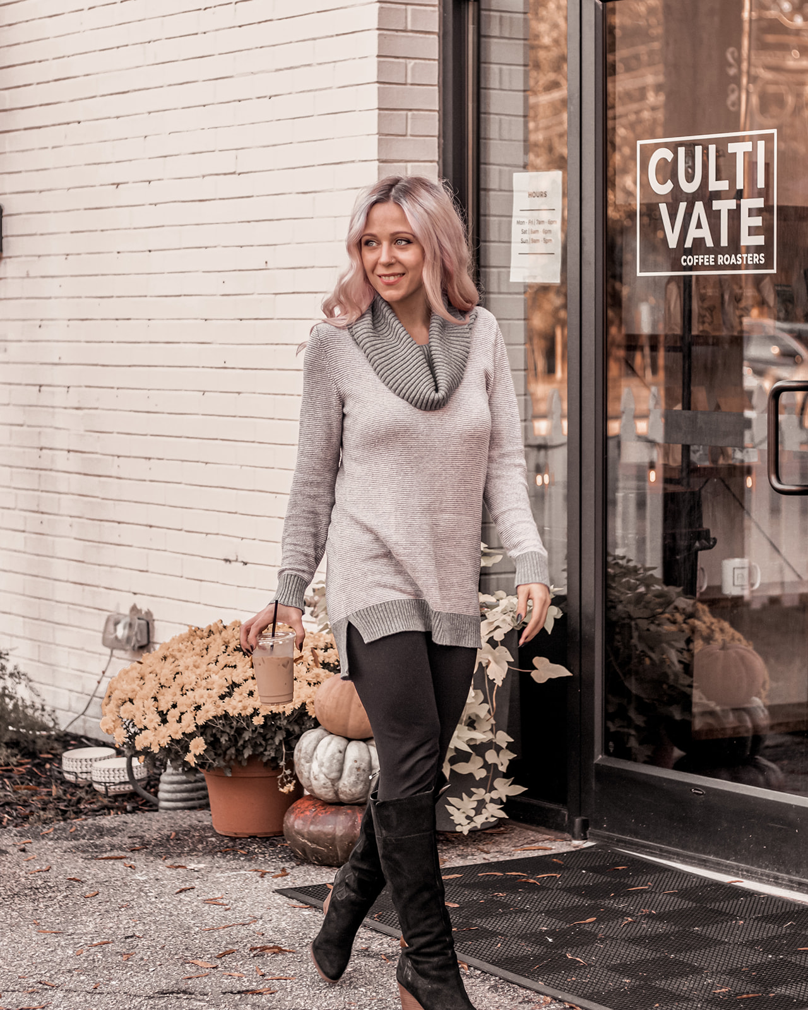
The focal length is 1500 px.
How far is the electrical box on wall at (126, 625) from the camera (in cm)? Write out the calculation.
Opposite edges: (103, 629), (150, 629)
Physical size ≈ 20.9 cm
Size in the image = 150 − 103 = 47 px
Depth = focal length × physical size / size in the image = 1500 × 20.9 / 47 = 667.0 cm
